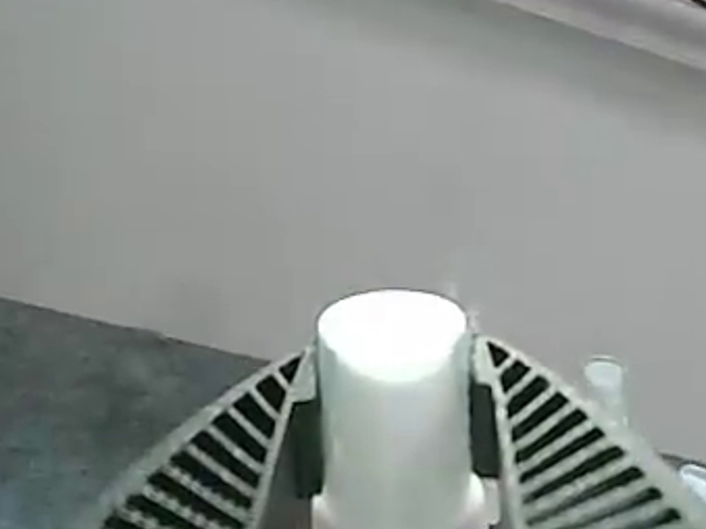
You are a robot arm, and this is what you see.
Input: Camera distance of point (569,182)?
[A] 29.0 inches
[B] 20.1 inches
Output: B
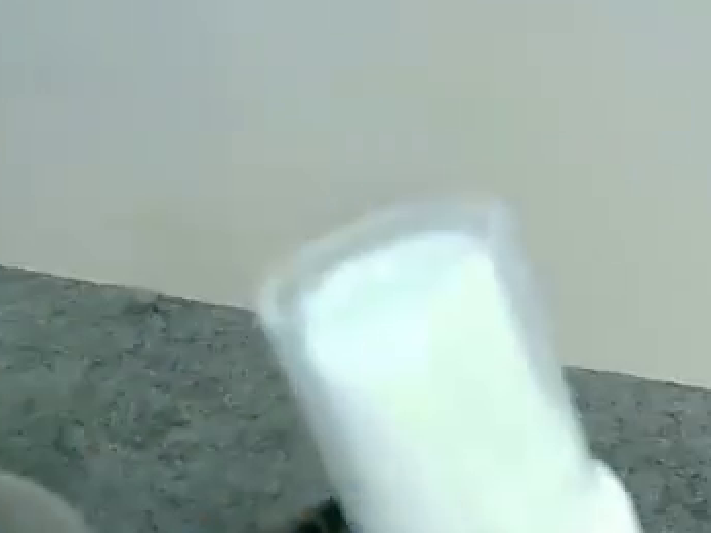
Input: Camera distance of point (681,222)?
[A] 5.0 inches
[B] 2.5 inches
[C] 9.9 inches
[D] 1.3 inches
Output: C
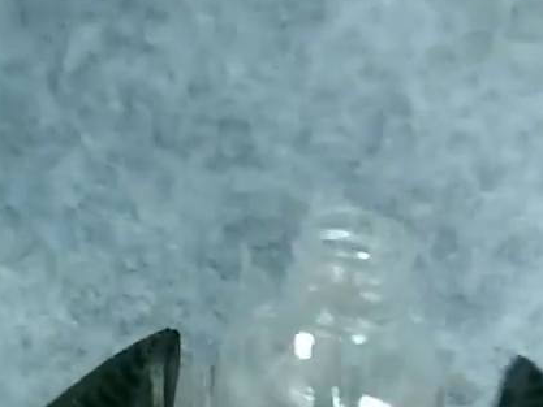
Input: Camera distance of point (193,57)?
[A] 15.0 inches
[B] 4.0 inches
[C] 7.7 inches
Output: B
